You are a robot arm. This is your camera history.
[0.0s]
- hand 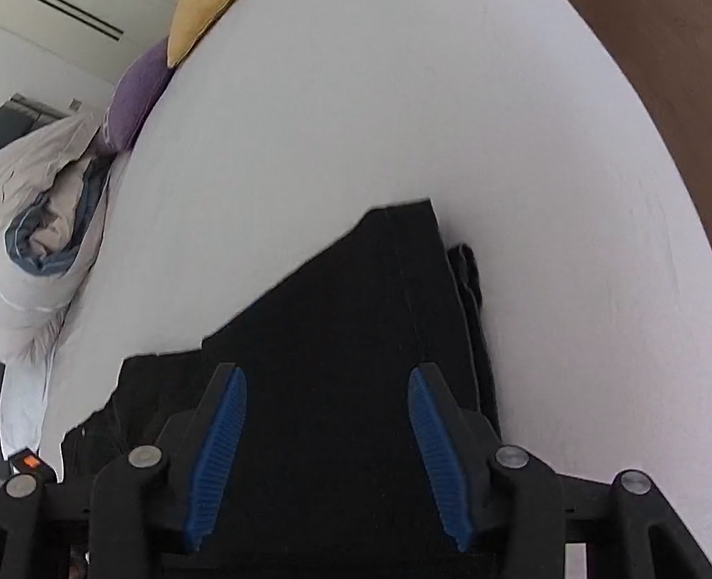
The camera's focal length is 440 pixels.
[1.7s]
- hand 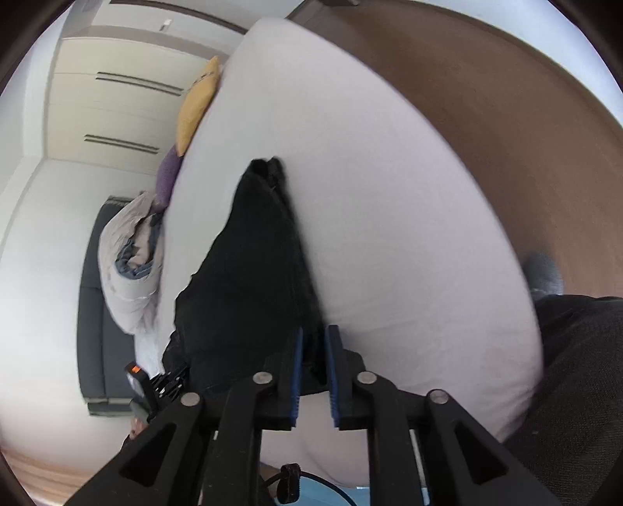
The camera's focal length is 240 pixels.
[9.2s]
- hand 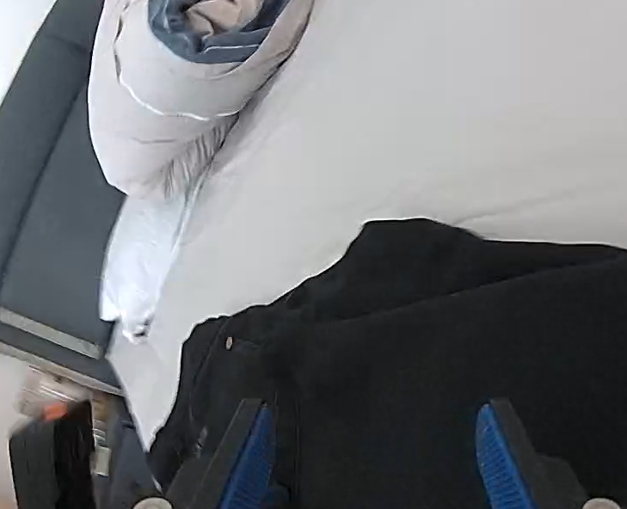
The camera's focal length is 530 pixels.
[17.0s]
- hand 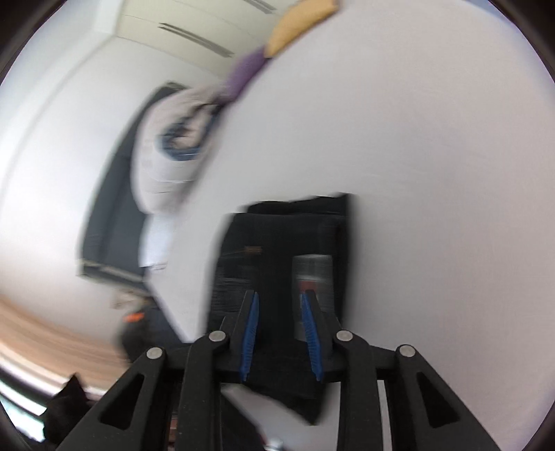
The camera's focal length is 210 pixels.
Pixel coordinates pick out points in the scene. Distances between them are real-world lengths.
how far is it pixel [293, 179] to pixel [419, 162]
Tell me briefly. Approximately 0.186 m.
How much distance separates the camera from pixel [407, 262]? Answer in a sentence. It's 0.143 m away.
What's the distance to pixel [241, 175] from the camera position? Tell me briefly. Depth: 0.475 m.
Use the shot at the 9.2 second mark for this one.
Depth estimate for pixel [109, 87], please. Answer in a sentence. I'd say 0.882 m.
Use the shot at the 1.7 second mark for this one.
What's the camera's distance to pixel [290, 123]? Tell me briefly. Looks like 0.239 m.
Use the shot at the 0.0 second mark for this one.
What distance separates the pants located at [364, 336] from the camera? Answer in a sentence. The pants located at [364, 336] sit about 0.244 m away.
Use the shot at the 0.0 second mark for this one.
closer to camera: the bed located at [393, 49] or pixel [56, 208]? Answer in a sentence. The bed located at [393, 49] is closer to the camera.
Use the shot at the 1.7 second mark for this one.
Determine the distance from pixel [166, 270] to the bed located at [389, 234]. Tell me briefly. ~1.030 m
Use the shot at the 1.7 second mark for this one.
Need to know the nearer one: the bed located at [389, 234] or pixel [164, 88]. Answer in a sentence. It looks like the bed located at [389, 234] is nearer.
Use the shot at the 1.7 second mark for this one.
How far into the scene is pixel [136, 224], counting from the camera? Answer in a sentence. Pixel [136, 224] sits about 1.026 m away.
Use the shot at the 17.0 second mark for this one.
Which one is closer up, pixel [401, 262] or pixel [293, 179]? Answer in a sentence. I'd say pixel [401, 262].
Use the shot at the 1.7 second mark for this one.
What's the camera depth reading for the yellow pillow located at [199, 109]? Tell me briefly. Close to 0.838 m.
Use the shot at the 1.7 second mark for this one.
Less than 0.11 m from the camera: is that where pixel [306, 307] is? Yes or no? no
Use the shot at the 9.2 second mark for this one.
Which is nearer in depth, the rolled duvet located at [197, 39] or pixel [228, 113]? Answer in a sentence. That would be the rolled duvet located at [197, 39].
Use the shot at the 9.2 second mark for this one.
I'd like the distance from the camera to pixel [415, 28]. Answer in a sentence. It's about 0.394 m away.
